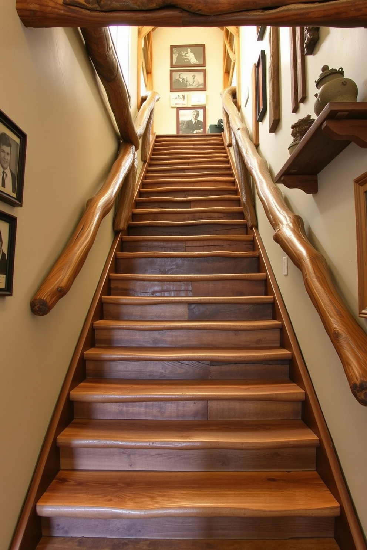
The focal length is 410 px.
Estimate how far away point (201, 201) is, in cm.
310.1
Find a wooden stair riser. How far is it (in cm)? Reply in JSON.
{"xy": [194, 527], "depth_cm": 138.1}
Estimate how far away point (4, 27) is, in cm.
125.9
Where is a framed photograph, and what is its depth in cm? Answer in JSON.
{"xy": [261, 86], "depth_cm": 268.4}
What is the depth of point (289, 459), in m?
1.540
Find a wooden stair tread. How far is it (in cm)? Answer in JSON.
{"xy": [186, 494], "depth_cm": 141.7}
